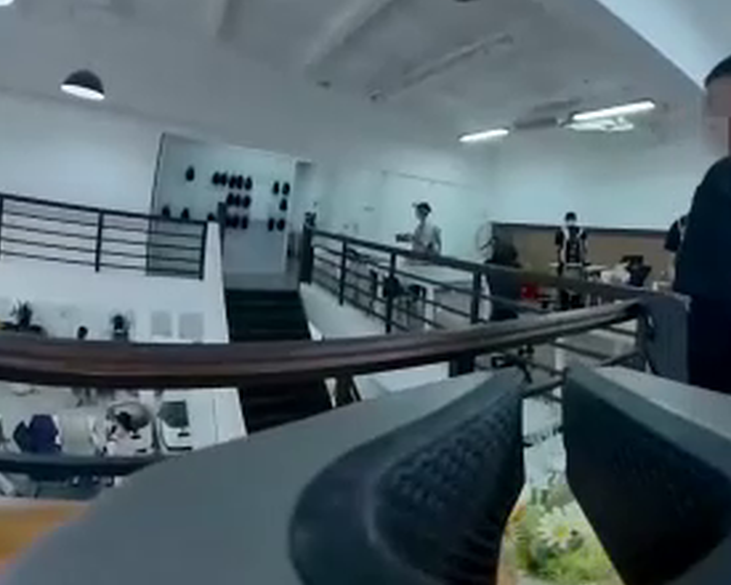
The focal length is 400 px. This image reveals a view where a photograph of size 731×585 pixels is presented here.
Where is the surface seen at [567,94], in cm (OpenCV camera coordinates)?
(283.5, -288.5, 486.8)

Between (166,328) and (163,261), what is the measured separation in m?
0.96

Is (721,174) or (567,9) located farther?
(567,9)

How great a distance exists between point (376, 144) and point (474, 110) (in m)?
1.85

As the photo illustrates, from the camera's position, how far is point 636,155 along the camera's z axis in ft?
15.48

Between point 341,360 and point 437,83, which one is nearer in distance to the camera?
point 341,360

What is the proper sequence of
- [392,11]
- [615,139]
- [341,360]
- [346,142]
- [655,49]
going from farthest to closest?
[346,142], [615,139], [392,11], [655,49], [341,360]

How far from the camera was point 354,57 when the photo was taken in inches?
204.76

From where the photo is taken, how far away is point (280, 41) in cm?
513.1

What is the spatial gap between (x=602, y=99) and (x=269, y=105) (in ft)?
16.79

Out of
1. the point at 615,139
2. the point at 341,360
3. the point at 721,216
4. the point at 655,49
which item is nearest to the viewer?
the point at 721,216

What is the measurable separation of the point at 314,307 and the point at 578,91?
4922 mm

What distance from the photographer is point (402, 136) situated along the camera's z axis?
699.3cm

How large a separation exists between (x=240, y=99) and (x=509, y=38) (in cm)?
409.2

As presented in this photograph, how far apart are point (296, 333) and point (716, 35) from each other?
19.118 ft

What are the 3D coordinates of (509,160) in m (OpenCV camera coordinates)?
(2.535, -2.379, 6.773)

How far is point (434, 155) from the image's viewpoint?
279.12 inches

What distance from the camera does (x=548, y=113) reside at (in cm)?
529.2

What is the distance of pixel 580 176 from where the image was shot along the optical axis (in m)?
5.58

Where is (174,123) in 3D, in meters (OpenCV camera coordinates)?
(-2.836, -2.180, 5.593)

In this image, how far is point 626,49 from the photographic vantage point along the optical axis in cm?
129.5

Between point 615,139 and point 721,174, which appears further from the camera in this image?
point 615,139

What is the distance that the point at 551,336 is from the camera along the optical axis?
1225mm
